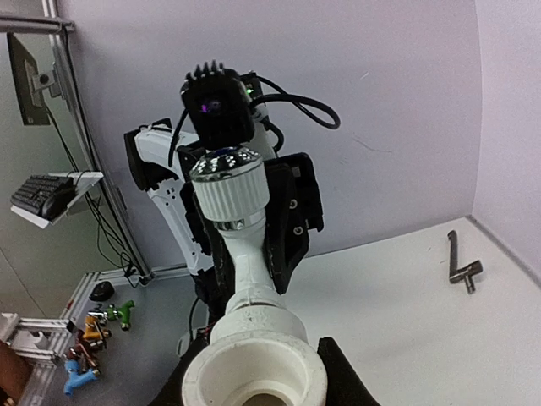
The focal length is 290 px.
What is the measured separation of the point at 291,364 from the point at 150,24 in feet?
2.25

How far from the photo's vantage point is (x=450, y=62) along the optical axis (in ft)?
1.96

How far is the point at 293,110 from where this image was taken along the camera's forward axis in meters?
0.64

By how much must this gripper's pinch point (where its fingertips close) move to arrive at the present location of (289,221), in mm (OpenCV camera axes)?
(16, -39, 113)

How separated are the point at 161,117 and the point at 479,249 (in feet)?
2.92

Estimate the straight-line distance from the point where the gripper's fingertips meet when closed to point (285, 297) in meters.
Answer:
0.61

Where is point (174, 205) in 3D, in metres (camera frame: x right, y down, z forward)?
(-0.169, 0.004, 0.531)

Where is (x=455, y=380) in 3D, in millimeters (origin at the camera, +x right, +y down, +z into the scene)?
(343, 317, 379)

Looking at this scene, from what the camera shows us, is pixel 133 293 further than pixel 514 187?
Yes

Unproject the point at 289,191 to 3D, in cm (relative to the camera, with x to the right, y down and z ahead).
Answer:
(1.6, -0.8, 18.9)

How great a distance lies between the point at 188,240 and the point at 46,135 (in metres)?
0.95

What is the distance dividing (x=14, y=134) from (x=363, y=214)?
1439 millimetres

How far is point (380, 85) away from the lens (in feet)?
2.05

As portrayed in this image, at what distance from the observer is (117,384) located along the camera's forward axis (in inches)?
19.50

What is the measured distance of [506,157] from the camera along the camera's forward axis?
23.45 inches

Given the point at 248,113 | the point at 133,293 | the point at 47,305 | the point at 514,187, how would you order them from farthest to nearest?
1. the point at 47,305
2. the point at 133,293
3. the point at 514,187
4. the point at 248,113

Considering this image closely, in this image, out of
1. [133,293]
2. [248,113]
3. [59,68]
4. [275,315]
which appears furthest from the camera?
[133,293]

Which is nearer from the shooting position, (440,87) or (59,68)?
(59,68)

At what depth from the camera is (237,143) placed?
0.18m

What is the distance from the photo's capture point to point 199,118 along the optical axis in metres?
0.17

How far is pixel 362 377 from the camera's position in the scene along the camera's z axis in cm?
44.8

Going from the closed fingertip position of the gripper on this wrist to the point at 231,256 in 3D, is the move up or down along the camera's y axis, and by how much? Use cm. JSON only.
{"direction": "up", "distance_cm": 2.4}

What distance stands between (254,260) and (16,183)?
4.896 feet

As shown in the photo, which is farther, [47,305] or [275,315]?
[47,305]

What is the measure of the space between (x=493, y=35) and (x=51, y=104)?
1.24m

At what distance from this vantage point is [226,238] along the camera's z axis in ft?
0.46

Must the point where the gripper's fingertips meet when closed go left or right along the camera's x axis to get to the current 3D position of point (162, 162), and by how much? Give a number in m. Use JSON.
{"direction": "left", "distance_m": 0.163}
